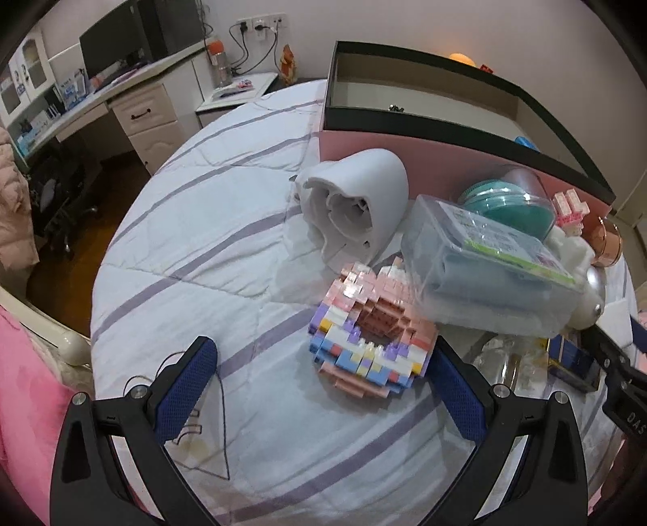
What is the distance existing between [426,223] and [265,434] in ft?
0.360

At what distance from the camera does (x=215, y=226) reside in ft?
0.465

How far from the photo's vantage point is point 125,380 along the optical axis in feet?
0.309

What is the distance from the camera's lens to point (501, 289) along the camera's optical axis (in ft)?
0.249

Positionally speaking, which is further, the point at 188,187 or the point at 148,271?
the point at 188,187

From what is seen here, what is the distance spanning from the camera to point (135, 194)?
47.84 inches

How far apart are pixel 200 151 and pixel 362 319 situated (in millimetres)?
191

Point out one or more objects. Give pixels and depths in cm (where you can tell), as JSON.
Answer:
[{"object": "desk", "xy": [134, 101], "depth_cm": 59.9}, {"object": "clear plastic case", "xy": [485, 267]}, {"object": "pastel brick ring", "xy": [372, 340]}, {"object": "white moulded shell", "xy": [356, 206], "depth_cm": 11.5}]

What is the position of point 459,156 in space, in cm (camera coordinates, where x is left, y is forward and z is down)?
(-8.3, 11.8, -6.4)

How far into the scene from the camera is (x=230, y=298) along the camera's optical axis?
119mm

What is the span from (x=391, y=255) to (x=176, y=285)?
11.9 cm

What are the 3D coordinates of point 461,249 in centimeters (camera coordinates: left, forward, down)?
(-4.7, 7.1, -0.5)

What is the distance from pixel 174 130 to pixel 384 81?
2.917 ft

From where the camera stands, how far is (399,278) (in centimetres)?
10.2

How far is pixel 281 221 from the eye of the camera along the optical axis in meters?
0.141

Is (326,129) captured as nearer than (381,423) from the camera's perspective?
No

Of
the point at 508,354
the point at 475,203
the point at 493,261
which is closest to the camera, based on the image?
the point at 493,261

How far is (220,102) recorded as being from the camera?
0.836m
